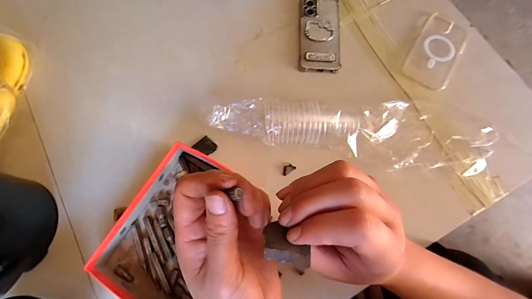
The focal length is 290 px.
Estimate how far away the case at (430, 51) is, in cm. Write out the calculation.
Endpoints: (453, 21), (419, 84)
Real span ≈ 13.3 cm
Span in the image = √((453 - 419)² + (84 - 21)²) = 72 px
Distance from the camera = focal length × real span / span in the image = 290 × 13.3 / 72 = 53.6 cm
